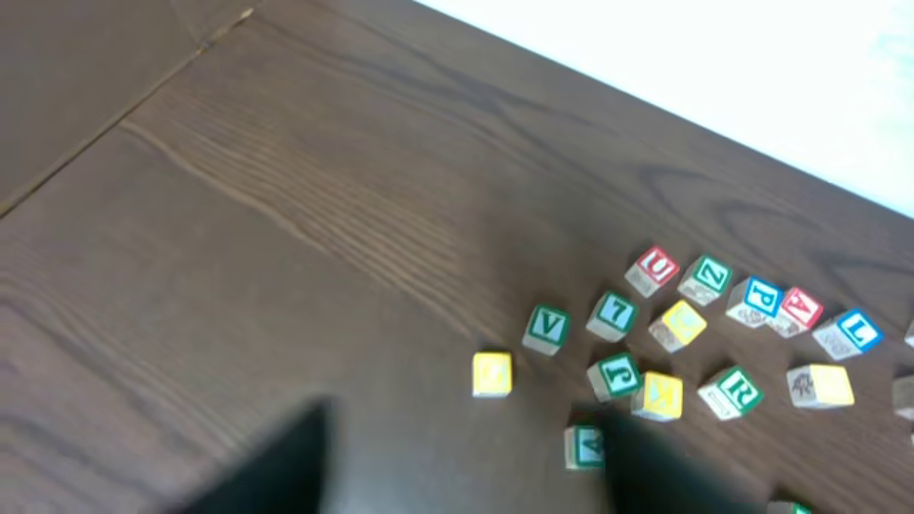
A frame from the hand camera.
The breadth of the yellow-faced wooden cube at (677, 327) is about 4.0 centimeters.
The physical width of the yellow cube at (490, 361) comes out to 3.1 centimeters.
